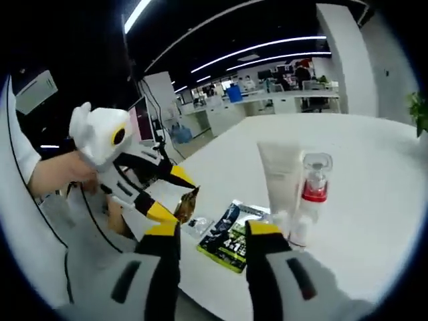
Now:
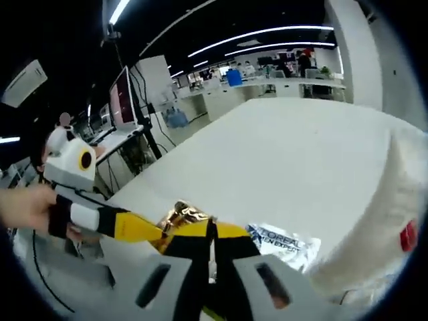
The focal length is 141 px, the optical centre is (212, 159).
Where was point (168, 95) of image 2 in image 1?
[174, 111]
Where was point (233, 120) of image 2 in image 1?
[229, 137]
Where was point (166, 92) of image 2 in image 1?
[172, 108]
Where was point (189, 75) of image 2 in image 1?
[193, 90]
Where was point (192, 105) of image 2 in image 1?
[196, 121]
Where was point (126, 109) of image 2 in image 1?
[145, 129]
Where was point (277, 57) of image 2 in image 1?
[276, 70]
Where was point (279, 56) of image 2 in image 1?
[278, 69]
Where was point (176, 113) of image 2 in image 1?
[181, 129]
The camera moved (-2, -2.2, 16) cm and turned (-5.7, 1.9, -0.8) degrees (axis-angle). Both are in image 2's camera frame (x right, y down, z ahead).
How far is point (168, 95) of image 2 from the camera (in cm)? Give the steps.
Match in image 1: (174, 111)
Lens distortion: too large to triangulate
Estimated depth ≈ 356.7 cm
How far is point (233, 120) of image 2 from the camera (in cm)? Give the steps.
Match in image 1: (229, 137)
Lens distortion: small
Without the rotation = (229, 137) rotated by (5.7, -1.9, 0.8) degrees = (225, 123)
Parallax in x = 225 - 233 = -8 px, too small to triangulate
Estimated depth ≈ 64.5 cm
